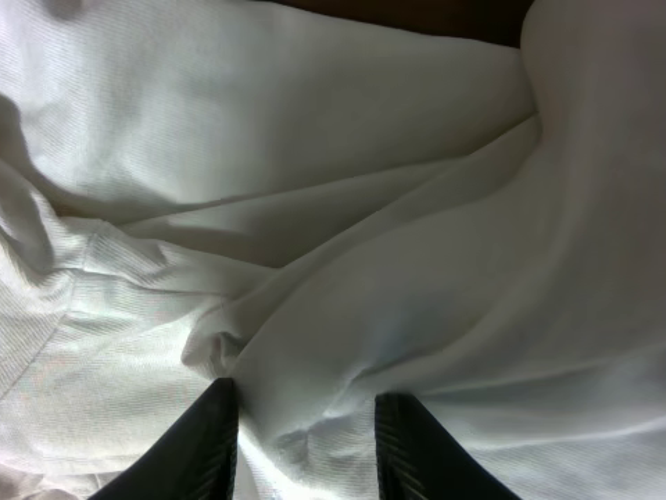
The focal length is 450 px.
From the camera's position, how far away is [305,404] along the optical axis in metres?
0.097

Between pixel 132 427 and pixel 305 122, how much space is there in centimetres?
8.3

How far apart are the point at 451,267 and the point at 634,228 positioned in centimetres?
3.6

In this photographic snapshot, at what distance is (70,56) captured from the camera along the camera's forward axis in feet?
0.286

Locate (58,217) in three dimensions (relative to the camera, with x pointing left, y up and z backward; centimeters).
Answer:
(6.2, 0.7, -9.8)

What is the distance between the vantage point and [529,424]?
0.328 ft

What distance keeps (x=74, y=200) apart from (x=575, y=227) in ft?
0.350

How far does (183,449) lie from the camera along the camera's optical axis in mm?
63

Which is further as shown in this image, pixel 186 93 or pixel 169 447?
pixel 186 93

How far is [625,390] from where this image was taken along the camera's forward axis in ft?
0.324

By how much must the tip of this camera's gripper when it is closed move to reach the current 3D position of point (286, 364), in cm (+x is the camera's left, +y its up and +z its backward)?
(0.4, 1.0, -0.2)

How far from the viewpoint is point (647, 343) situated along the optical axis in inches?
3.80

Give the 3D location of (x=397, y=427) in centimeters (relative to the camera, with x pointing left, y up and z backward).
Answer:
(-1.1, -2.9, -7.5)

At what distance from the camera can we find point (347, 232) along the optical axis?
9.8 cm

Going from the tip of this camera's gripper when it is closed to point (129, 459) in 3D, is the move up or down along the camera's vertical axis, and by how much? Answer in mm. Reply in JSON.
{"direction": "down", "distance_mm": 18}

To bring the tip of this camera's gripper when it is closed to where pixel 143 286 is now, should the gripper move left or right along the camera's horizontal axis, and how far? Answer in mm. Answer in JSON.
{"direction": "left", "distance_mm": 36}

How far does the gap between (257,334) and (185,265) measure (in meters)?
0.022

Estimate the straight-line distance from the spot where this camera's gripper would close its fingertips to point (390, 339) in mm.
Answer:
24

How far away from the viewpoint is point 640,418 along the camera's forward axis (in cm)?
10.1

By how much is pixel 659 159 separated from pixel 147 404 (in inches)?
4.81

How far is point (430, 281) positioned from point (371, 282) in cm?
1.2

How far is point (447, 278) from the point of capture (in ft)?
0.311

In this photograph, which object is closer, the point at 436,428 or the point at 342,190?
the point at 436,428

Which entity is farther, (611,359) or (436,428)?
(611,359)

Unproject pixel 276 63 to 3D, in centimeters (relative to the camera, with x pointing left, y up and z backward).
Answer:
(1.2, 3.9, -9.3)
